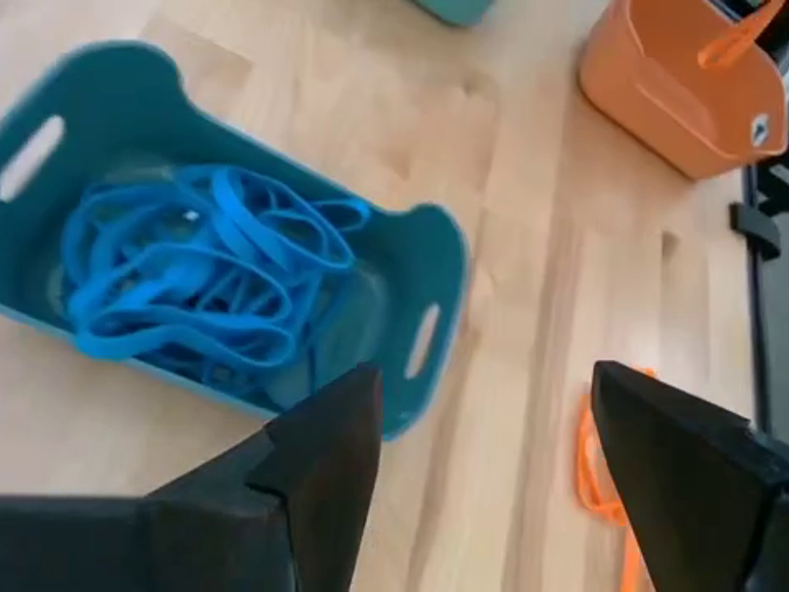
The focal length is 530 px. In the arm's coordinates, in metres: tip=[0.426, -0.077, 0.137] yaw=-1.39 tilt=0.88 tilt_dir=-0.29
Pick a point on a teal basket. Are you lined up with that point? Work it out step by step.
Teal basket: at (109, 92)
Going straight down, the gripper lands at: (306, 465)
Offset right in the picture ≈ -0.096 m
Offset up in the picture ≈ 0.116 m
Picture right, in the arm's axes = (cos(yaw), sin(yaw)) = (cos(-1.39), sin(-1.39)) = (0.180, -0.984)
Picture up, in the arm's axes = (-sin(yaw), cos(yaw)) = (0.984, 0.180)
Move = offset right · picture right + offset up · picture up = -0.096 · (0.180, -0.984) + 0.116 · (0.984, 0.180) = (0.097, 0.115) m
New position = tip + move = (0.426, -0.077) + (0.097, 0.115) = (0.523, 0.038) m
Distance to move = √(0.097² + 0.115²) = 0.150 m
Lined up (within 0.02 m)? 0.150 ≥ 0.02, so no
